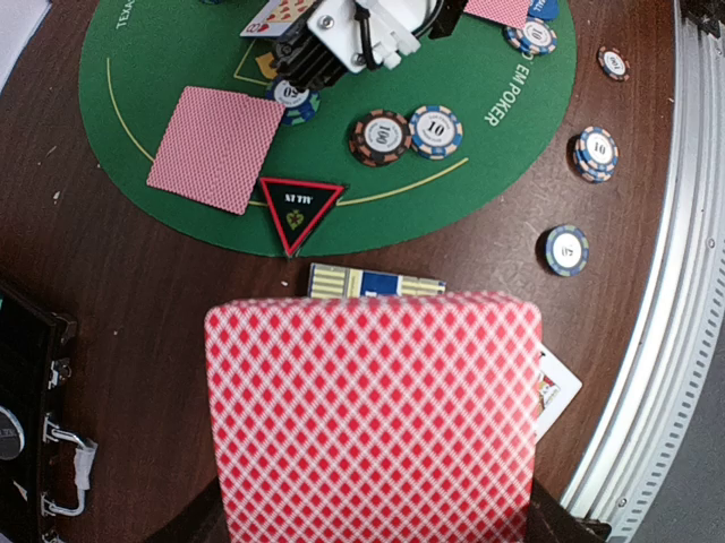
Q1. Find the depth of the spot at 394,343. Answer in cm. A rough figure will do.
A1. 6

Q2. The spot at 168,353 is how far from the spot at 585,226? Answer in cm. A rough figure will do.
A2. 35

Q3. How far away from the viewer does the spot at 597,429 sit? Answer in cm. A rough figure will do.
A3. 28

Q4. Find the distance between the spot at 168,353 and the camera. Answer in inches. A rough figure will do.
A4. 10

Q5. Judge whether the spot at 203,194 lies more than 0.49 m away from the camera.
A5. No

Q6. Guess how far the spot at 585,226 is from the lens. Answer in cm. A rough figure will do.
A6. 28

